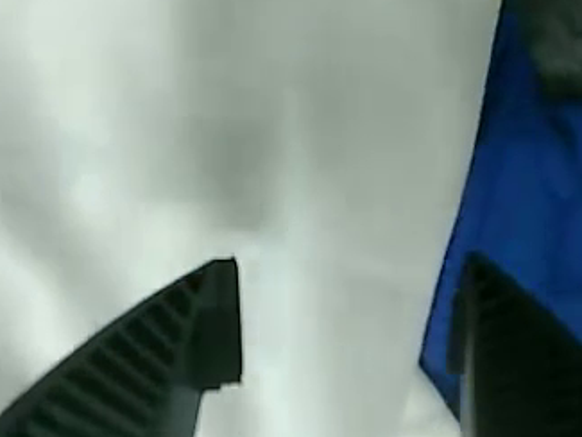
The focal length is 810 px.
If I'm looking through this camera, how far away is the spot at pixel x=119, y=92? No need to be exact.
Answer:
Close to 13 centimetres.
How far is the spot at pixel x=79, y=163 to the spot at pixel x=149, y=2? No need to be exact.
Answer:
I get 3 centimetres.
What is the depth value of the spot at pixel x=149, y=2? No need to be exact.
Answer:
About 12 centimetres from the camera.
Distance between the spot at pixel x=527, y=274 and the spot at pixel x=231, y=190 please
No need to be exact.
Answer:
Estimated: 7 centimetres.
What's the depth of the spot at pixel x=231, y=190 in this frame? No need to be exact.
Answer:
Estimated at 13 centimetres.
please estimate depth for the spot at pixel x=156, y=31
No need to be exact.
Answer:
Somewhere near 13 centimetres.
